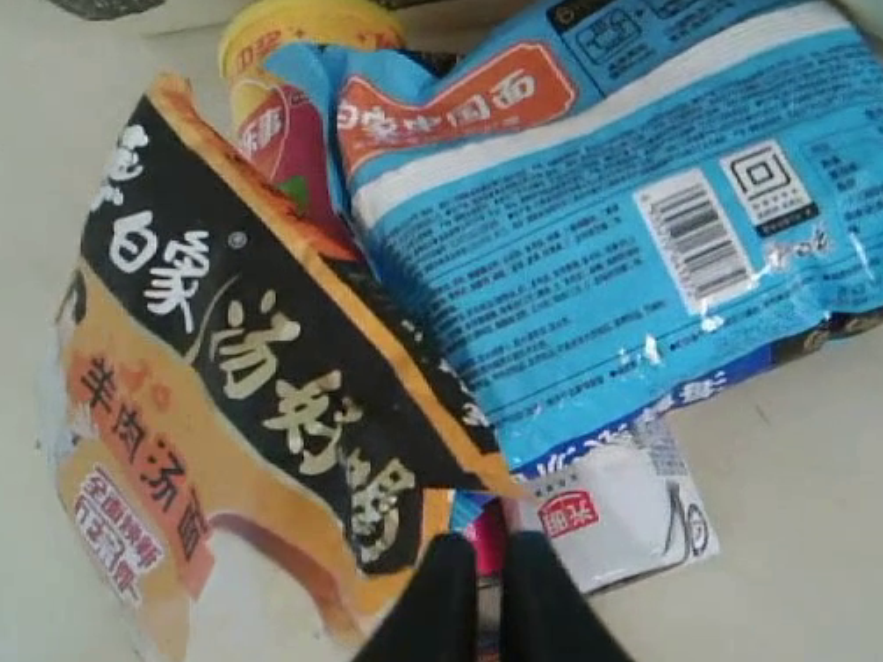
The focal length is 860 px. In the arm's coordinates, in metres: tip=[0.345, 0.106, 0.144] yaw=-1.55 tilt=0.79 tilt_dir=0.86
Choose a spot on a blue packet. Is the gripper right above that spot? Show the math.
Blue packet: at (676, 179)
Going straight down, the gripper lands at: (806, 544)
Gap right in the picture ≈ -0.010 m
Gap up in the picture ≈ 0.089 m
Picture right, in the arm's axes = (cos(yaw), sin(yaw)) = (cos(-1.55), sin(-1.55)) = (0.021, -1.000)
Picture up, in the arm's axes = (-sin(yaw), cos(yaw)) = (1.000, 0.021)
Move = gap right * picture right + gap up * picture up = -0.010 * (0.021, -1.000) + 0.089 * (1.000, 0.021) = (0.089, 0.012) m
Target = tip + move = (0.345, 0.106) + (0.089, 0.012) = (0.434, 0.118) m
Distance to move = sqrt(0.089^2 + 0.012^2) = 0.090 m
Lined up (within 0.02 m)? 0.090 >= 0.02, so no
